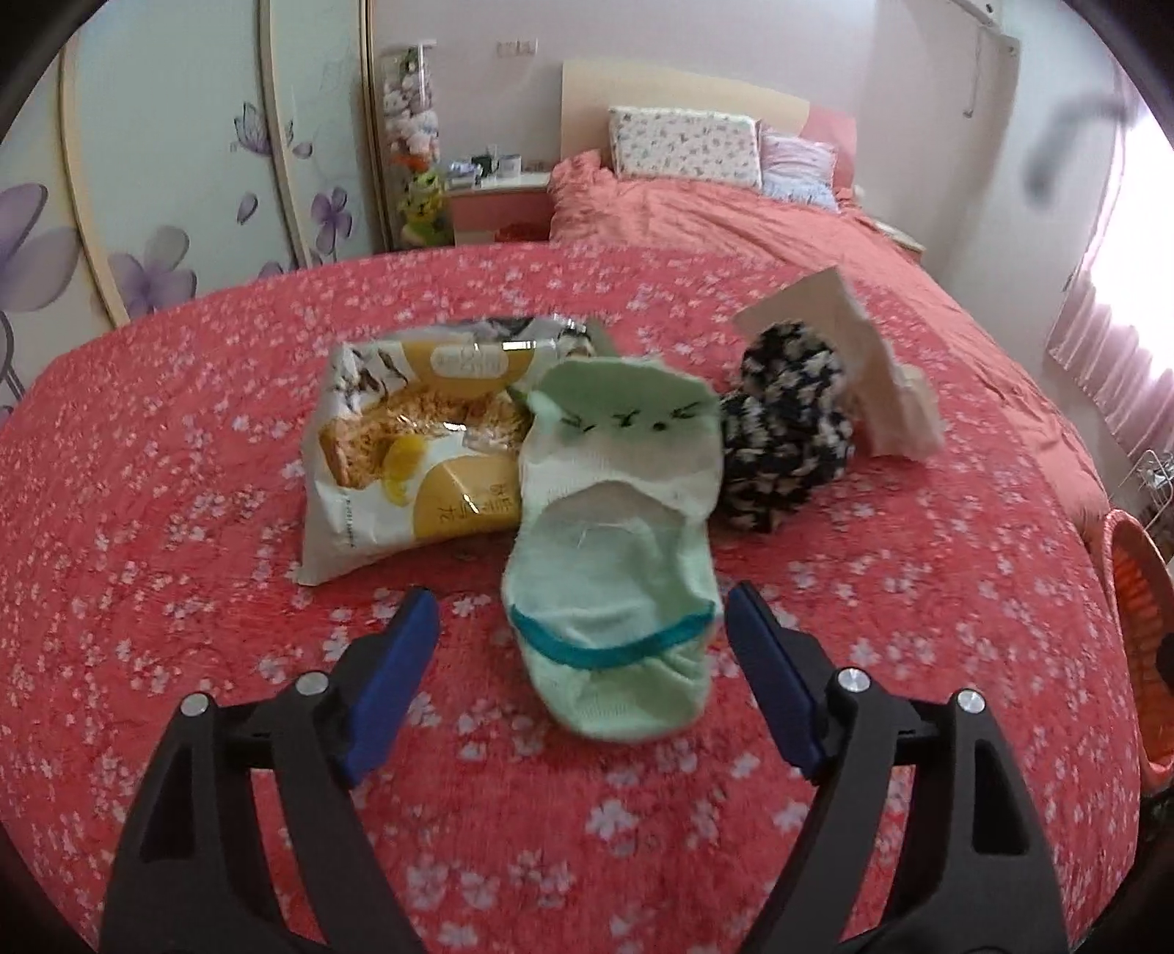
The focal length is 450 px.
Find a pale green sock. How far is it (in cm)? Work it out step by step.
Position in the image: (613, 558)
Opposite edges: (518, 530), (711, 555)
Span in the image = sqrt((711 - 518)**2 + (555 - 530)**2) = 195 px
True span ~ 6.0 cm
Distance from the camera = focal length * true span / span in the image = 450 * 6.0 / 195 = 13.8 cm
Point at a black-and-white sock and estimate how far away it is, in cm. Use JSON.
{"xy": [778, 439], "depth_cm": 13.7}
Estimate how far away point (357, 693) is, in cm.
7.0
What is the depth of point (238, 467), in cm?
16.9
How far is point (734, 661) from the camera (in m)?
0.129
